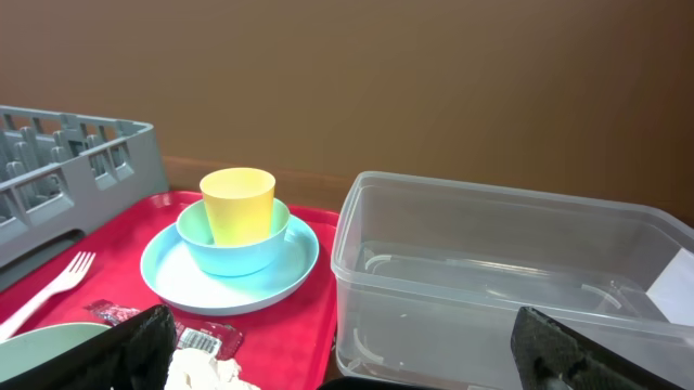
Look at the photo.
In the photo, the red wrapper at (215, 337) is found to the left of the gripper.
The gripper's remaining advance to be level with the white fork at (68, 280) is 20.4 centimetres.
The move that takes the tool tip to the green bowl at (37, 346), in its own frame, is 20.9 centimetres to the left, 12.1 centimetres down and 10.0 centimetres forward.
Moving straight along its axis, the tool tip reaches the level of the red wrapper at (215, 337) after 14.4 centimetres.
The arm's lateral step to align the jaws with the white fork at (68, 280) is 27.2 centimetres to the left.
